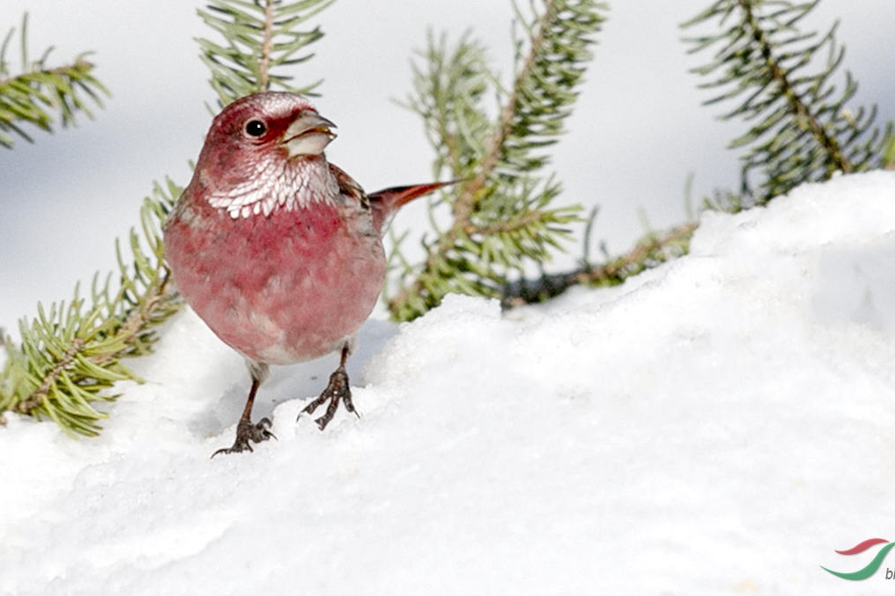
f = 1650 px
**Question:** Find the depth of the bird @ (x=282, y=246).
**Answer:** Approx. 46.2 cm.

